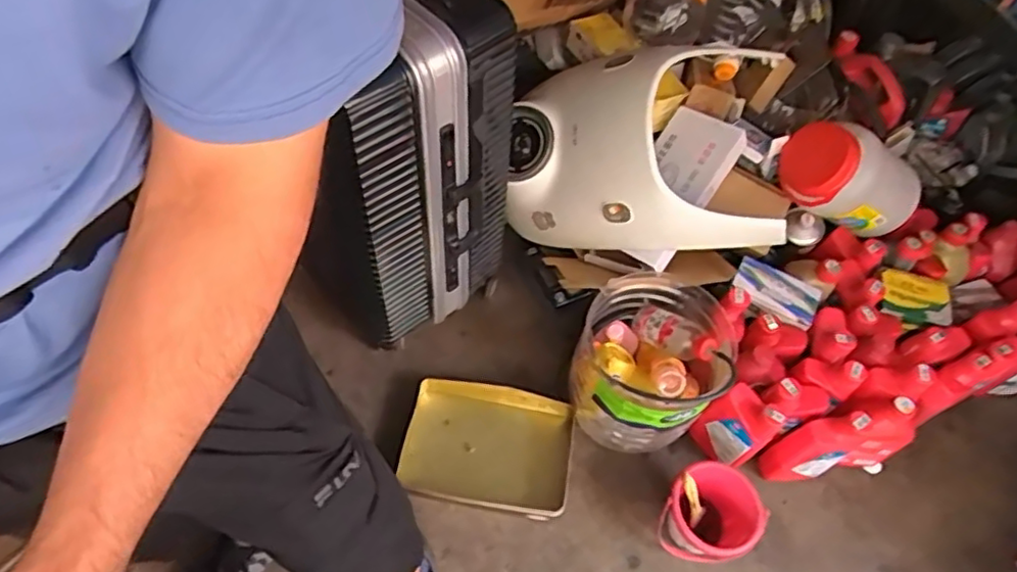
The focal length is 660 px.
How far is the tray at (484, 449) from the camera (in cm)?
122.8
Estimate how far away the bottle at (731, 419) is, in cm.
117.5
